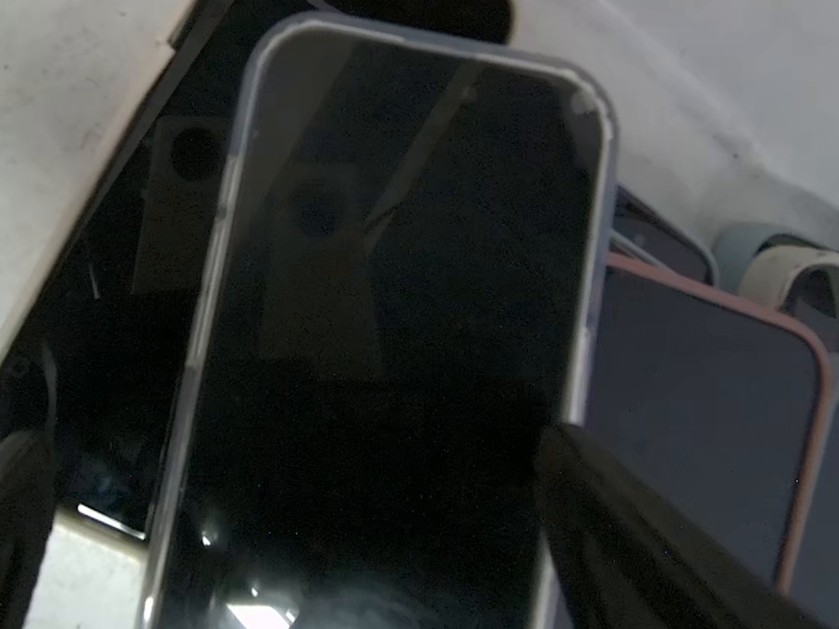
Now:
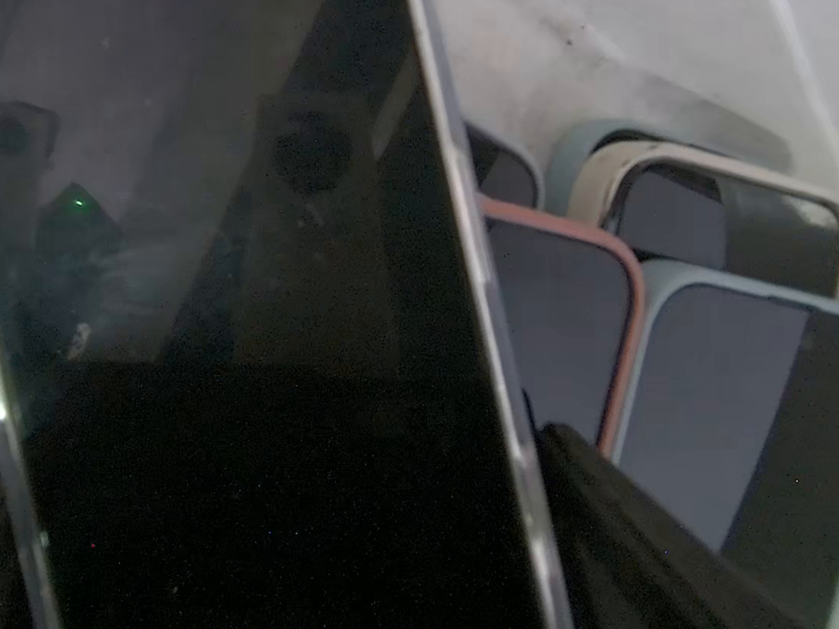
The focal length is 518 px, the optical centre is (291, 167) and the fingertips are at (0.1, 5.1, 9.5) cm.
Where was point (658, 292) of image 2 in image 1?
out of view
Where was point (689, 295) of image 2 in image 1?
out of view
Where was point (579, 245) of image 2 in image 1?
[777, 331]
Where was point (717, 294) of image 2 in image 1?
out of view
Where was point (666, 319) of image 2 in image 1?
out of view
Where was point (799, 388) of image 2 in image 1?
out of view
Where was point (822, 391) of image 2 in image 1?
out of view
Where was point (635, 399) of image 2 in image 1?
[821, 468]
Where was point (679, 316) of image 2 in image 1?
out of view
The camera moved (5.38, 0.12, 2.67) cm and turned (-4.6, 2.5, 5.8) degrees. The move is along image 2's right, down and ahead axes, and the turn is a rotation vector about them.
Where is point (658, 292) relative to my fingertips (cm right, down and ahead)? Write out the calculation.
In image 1: out of view, so can't triangulate
Depth ~ 11.4 cm
Right of the camera ~ 8.1 cm
Down from the camera ~ 2.6 cm
From the fingertips = (right, down, depth) - fingertips = (8.1, 2.6, 11.4) - (0.1, 5.1, 9.5) = (8.0, -2.5, 1.9) cm
Between the fingers? no
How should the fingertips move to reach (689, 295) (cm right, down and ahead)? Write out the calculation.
In image 1: out of view, so can't triangulate
Depth ~ 11.6 cm
Right of the camera ~ 8.9 cm
Down from the camera ~ 2.7 cm
From the fingertips = (right, down, depth) - fingertips = (8.9, 2.7, 11.6) - (0.1, 5.1, 9.5) = (8.8, -2.4, 2.1) cm
Between the fingers? no
